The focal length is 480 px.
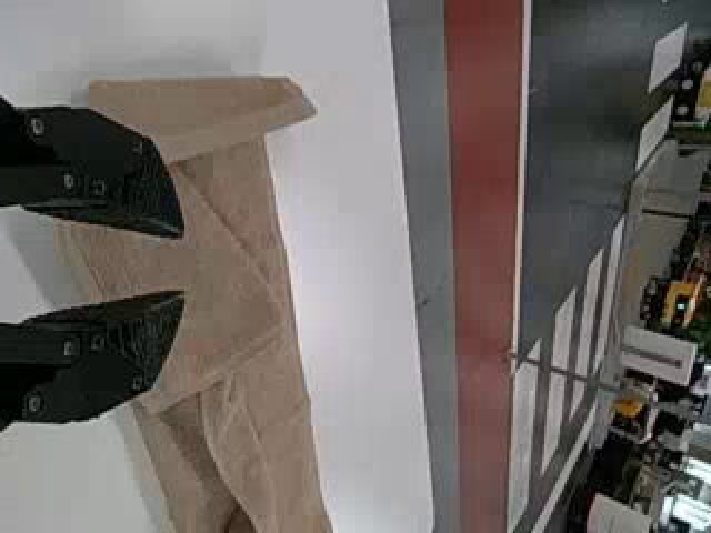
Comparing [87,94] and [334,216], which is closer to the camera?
[87,94]

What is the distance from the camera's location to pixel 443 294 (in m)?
2.520

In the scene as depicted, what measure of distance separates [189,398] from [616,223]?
6.441m

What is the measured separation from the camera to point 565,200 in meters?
3.939

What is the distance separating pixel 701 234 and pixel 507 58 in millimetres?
11160

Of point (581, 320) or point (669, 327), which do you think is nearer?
point (581, 320)

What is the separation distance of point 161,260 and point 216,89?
0.404ft

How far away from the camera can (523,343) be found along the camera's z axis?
12.664ft

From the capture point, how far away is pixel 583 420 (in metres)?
6.867

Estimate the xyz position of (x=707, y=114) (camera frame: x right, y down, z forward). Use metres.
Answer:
(5.244, -2.271, 7.187)

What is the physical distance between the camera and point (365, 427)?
61.4cm

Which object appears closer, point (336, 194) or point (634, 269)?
point (336, 194)

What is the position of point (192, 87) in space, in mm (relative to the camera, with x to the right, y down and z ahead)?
(-109, -119, 317)

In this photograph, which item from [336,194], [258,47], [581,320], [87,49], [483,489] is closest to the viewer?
[87,49]

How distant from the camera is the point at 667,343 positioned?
21.920 feet

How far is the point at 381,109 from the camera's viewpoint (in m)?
0.495

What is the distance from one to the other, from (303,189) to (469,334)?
2.645 metres

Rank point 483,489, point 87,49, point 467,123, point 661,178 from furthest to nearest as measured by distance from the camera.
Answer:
point 661,178 → point 483,489 → point 467,123 → point 87,49

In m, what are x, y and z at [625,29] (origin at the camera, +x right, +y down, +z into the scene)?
(2.412, -2.119, 4.299)

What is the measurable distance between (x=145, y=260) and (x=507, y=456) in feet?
14.795

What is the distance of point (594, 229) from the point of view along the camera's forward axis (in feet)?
16.283

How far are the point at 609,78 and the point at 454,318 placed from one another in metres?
2.983

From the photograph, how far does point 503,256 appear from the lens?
10.161 feet
